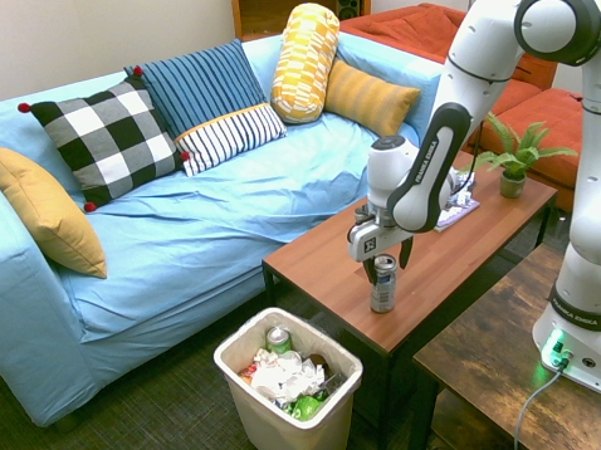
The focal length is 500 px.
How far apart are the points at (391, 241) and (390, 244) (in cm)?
0.6
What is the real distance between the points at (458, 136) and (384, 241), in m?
0.35
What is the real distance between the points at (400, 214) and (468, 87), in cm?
24.7
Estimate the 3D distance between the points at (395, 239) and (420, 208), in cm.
23.4
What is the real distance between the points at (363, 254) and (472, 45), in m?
0.48
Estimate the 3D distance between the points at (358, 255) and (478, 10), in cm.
52.8
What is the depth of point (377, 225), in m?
1.04
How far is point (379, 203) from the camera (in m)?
1.01
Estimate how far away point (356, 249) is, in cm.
103.2
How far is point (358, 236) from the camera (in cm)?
102.0
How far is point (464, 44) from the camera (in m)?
0.77
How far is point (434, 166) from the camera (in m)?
0.83
